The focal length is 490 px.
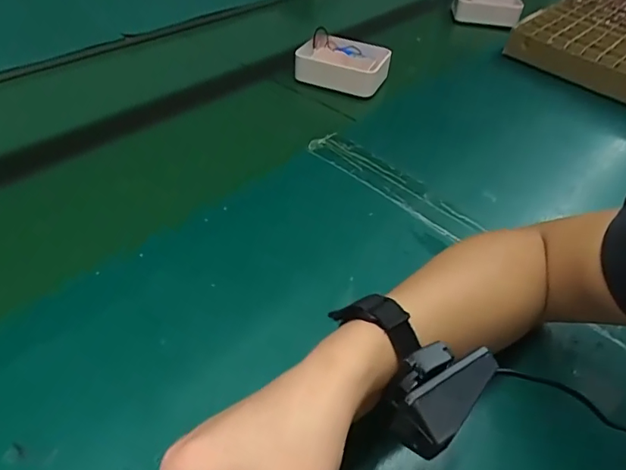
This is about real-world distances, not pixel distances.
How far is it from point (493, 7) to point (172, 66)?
1.942 feet

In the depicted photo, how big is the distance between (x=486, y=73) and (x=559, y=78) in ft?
0.396

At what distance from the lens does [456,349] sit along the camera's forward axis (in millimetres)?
371

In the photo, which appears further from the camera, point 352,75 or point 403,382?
point 352,75

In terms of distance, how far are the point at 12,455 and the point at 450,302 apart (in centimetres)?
31.0

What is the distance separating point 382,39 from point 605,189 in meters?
0.467

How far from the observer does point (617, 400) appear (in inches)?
15.92

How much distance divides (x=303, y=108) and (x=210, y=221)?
26.7 cm

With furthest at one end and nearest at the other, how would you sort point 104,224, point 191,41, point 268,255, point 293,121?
1. point 191,41
2. point 293,121
3. point 104,224
4. point 268,255

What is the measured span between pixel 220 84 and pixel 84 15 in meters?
0.760

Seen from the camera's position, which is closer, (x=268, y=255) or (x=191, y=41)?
(x=268, y=255)

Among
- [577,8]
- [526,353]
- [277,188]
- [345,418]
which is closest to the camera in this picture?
[345,418]

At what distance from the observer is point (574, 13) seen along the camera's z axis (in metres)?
0.898

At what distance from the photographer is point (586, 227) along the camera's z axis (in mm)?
371

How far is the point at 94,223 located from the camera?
611 mm

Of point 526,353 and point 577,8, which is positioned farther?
point 577,8

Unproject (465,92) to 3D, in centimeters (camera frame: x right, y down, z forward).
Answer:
(28.2, -26.3, 91.2)

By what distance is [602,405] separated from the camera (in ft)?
1.319

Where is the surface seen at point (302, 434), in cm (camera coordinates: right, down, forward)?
(-0.5, 9.4, 23.4)

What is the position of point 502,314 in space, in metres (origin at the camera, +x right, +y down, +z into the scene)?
(0.137, 0.058, 0.358)

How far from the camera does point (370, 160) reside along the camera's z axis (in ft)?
1.904

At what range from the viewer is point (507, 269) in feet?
1.156

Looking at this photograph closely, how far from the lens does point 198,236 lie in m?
0.467
